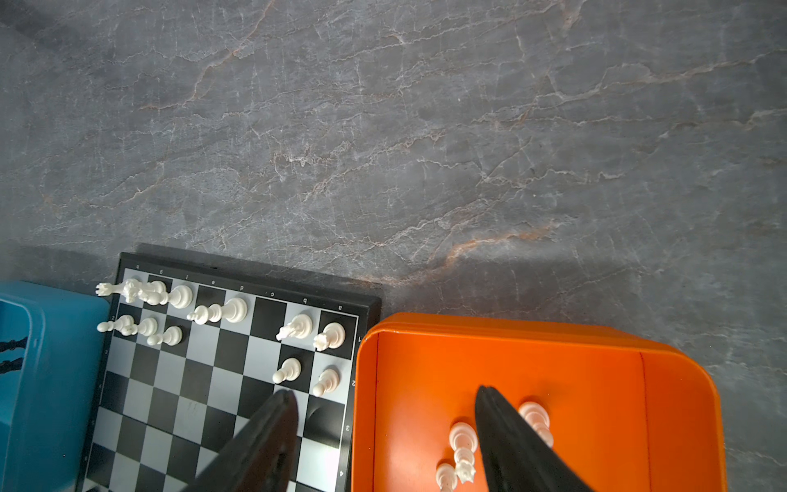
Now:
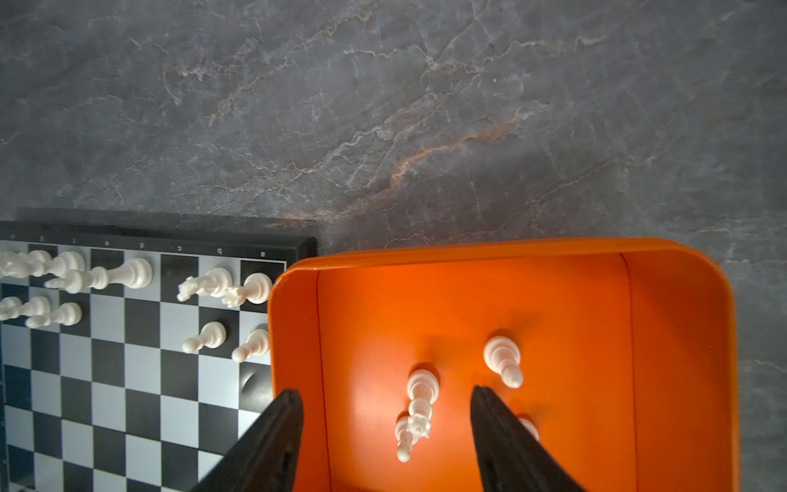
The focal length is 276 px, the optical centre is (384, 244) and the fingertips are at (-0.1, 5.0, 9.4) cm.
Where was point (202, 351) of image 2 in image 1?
[283, 383]
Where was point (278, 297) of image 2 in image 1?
[363, 349]
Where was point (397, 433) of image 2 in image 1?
[438, 478]
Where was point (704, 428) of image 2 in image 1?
out of view
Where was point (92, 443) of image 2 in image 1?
[169, 450]
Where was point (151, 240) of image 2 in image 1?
[250, 285]
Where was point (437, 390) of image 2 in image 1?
[476, 442]
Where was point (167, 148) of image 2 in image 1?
[269, 212]
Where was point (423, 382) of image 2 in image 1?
[464, 433]
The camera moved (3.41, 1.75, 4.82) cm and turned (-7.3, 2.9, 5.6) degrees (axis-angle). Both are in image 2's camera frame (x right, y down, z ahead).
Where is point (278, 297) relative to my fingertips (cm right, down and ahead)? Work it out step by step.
Same point in image 1: (363, 349)
Lens distortion: small
Without the rotation = (363, 349) rotated by (7.3, -2.9, -5.6) degrees = (358, 313)
Parallax in x = 358 - 278 = 80 px
Pixels from centre = 358 - 384 = -26 px
Depth = (focal length * move right - pixels from centre * move ahead) / parallax = (276 * 3.41 - (-26) * 4.82) / 80 = (941.16 - (-125.32)) / 80 = 1066.48 / 80 = 13.3 cm
Right of the camera ≈ -5.2 cm
Down from the camera ≈ 2.4 cm
Offset = (right, down, depth) - fingertips = (-5.2, 2.4, 13.3) - (-0.1, 5.0, 9.4) = (-5.1, -2.6, 3.9) cm
If I closed now, would that point be between the fingertips? no
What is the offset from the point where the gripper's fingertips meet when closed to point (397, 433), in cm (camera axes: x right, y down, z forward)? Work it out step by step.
Same point in image 1: (438, 478)
Lens distortion: small
Without the rotation = (438, 478) rotated by (7.3, -2.9, -5.6) degrees = (438, 416)
Parallax in x = 438 - 397 = 41 px
Pixels from centre = 438 - 384 = 54 px
Depth = (focal length * move right - pixels from centre * move ahead) / parallax = (276 * 3.41 - 54 * 4.82) / 41 = (941.16 - 260.28) / 41 = 680.88 / 41 = 16.6 cm
Right of the camera ≈ 0.8 cm
Down from the camera ≈ 10.6 cm
Offset = (right, down, depth) - fingertips = (0.8, 10.6, 16.6) - (-0.1, 5.0, 9.4) = (0.9, 5.6, 7.2) cm
If I closed now, would that point be between the fingertips? no
